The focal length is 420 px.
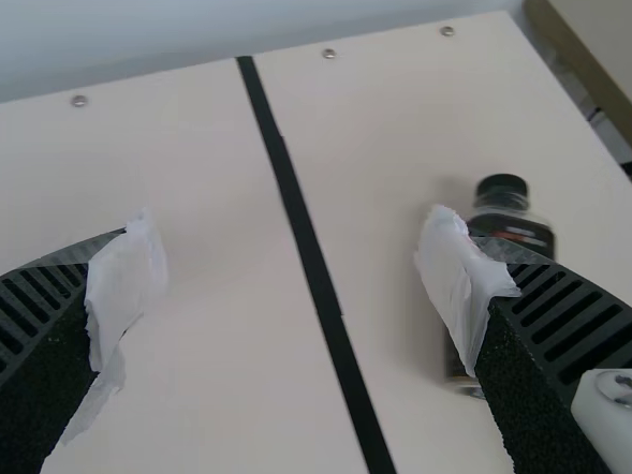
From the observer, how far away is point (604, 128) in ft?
1.564

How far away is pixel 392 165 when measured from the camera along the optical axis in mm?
390

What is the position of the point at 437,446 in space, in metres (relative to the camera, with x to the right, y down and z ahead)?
(0.084, 0.145, 0.288)

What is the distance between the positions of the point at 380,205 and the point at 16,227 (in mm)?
306

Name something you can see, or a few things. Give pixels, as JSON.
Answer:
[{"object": "coffee bottle", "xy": [517, 235]}]

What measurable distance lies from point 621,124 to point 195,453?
528 millimetres

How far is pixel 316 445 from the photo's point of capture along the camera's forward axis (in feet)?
0.933

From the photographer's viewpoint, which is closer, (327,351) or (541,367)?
(541,367)

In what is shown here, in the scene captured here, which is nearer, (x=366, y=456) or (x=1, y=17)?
(x=366, y=456)

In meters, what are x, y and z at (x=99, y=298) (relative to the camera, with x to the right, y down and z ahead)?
(-0.044, 0.012, 0.084)

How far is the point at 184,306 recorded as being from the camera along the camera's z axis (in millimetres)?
323

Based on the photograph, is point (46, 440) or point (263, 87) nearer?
point (46, 440)

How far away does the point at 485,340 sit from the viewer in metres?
0.086

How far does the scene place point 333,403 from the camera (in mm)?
297

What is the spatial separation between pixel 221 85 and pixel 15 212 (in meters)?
0.218

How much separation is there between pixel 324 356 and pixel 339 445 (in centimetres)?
6.1

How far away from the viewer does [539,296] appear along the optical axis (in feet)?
0.267

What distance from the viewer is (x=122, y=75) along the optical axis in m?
0.465
